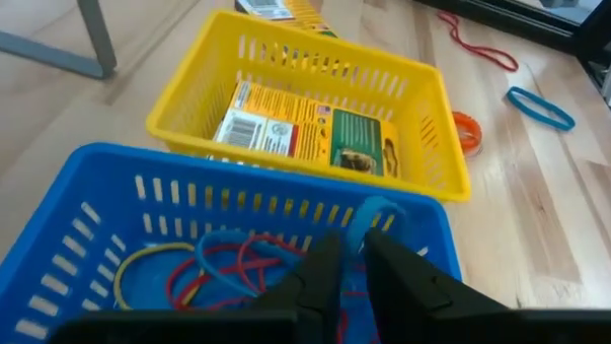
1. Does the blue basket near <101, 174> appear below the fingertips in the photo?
Nope
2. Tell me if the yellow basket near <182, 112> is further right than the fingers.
Nope
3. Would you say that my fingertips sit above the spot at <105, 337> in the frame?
Yep
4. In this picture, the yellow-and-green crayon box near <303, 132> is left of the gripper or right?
Left
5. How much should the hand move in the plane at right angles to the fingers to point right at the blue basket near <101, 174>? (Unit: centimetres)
9.7 centimeters left and 1.7 centimeters up
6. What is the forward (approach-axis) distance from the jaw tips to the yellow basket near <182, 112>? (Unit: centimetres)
6.8 centimeters
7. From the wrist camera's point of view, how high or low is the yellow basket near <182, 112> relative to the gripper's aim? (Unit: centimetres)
3.4 centimeters up
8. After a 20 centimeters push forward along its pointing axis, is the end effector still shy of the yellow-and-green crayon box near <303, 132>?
Nope
